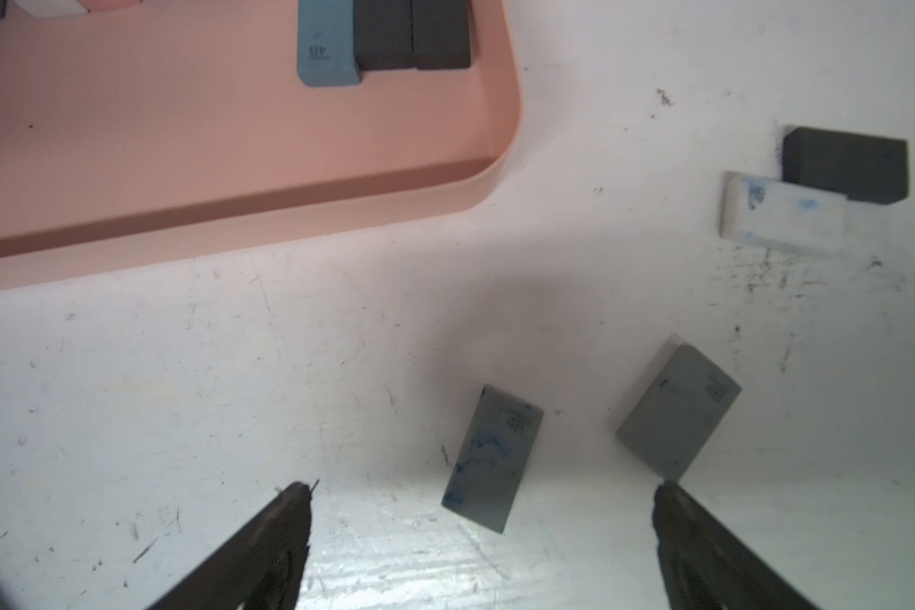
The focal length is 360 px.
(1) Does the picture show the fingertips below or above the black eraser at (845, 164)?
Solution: below
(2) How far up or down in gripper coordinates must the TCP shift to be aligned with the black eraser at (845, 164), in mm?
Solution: 67mm up
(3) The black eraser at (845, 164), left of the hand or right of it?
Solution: right
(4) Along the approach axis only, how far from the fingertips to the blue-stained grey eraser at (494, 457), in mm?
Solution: about 33mm
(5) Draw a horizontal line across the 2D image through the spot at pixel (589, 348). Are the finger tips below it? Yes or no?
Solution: yes
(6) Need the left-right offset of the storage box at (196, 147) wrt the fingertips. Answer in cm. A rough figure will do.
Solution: 13cm to the left
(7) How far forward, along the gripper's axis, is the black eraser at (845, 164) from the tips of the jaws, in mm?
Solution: about 96mm
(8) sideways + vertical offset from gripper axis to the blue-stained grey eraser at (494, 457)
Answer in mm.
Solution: 4mm to the right, then 23mm down
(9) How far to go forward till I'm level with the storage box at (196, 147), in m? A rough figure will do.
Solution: about 0.11m
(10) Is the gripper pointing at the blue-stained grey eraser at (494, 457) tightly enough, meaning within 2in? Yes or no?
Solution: yes
